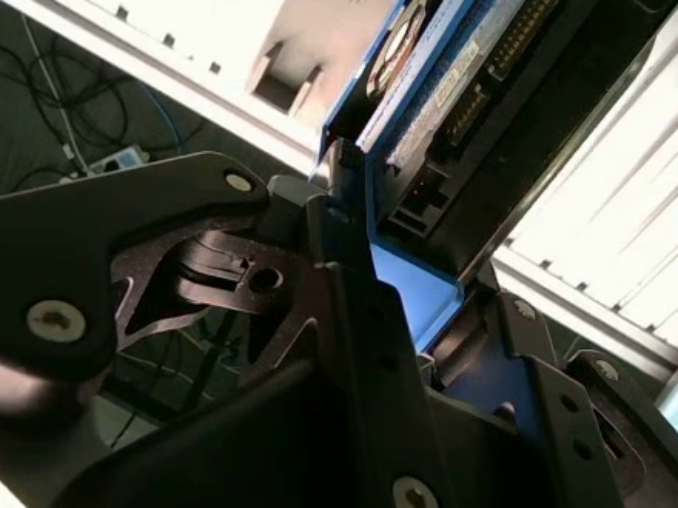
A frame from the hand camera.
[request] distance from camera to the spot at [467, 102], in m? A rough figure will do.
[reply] 0.12
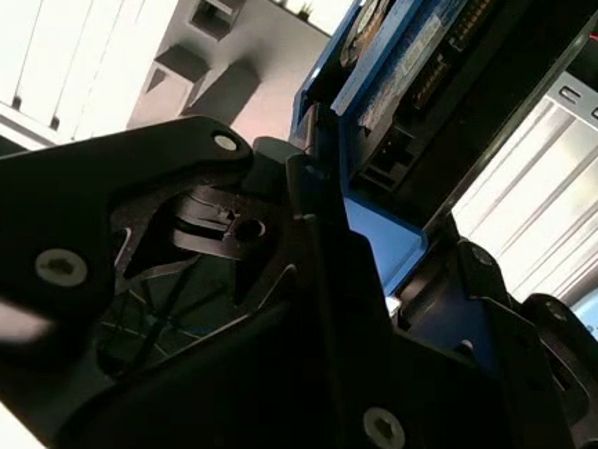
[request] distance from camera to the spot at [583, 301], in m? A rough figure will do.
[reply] 0.52
